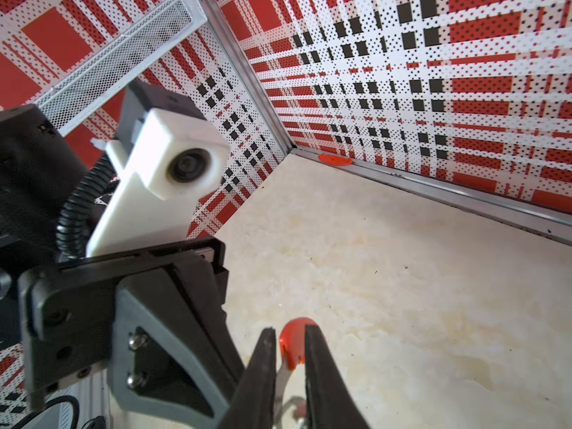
Prompt: Checking: how far is the spot at pixel (102,44) from my camera right now?
Options: 30.2 centimeters | 78.1 centimeters | 48.5 centimeters
Response: 48.5 centimeters

Prompt: Estimate the camera's range to the spot at pixel (361,44).
Options: 17.6 centimeters | 11.9 centimeters | 26.1 centimeters | 38.6 centimeters
Response: 38.6 centimeters

Prompt: Could you estimate how far the spot at pixel (258,20) is from the camera?
Options: 28.2 centimeters | 87.2 centimeters | 49.6 centimeters
Response: 49.6 centimeters

Prompt: How much distance separates the camera from the spot at pixel (116,311)?
Options: 5.5 centimeters | 11.6 centimeters
Response: 11.6 centimeters

